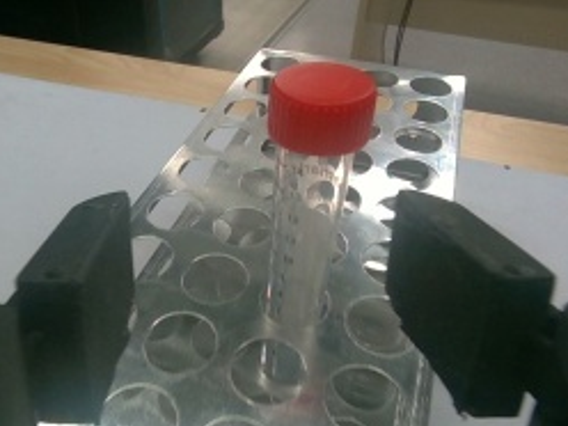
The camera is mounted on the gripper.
(1) Next: the metal rack @ (198, 207) or point (285, 26), which is closer to the camera?
Solution: metal rack @ (198, 207)
(2) What's the distance from my viewpoint to the red-capped tube @ (305, 207) (cm)? Just the number.
Solution: 10.7
(3) Where along the depth axis is point (562, 346), counting from the camera (cm)? Just the number.
Solution: 7.2
(4) nearer the camera? point (225, 243) or point (548, 40)
Solution: point (225, 243)
(5) How far does the camera sit from point (79, 330) (cm)? Just the number.
Solution: 7.0
